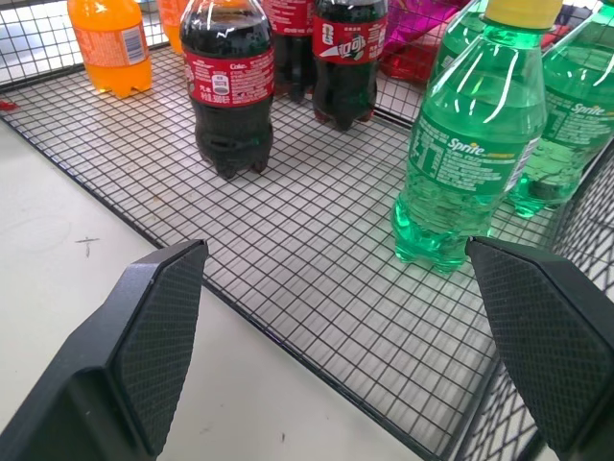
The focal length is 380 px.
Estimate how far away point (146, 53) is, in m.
0.378
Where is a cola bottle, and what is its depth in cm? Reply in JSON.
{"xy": [226, 45], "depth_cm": 23.7}
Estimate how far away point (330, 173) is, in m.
0.328
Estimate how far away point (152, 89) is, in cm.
41.3
